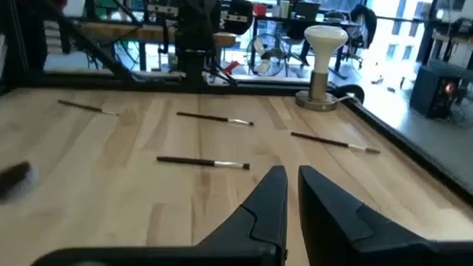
**Side offset from my fingertips to the makeup brush at [10, 183]?**
303 mm left

**In the wrist cam, what up/down offset separates the end effector's pointing axis from the makeup brush at [10, 183]?**
126 mm down

**Depth of the makeup brush at [10, 183] from the viewer?**
347 mm

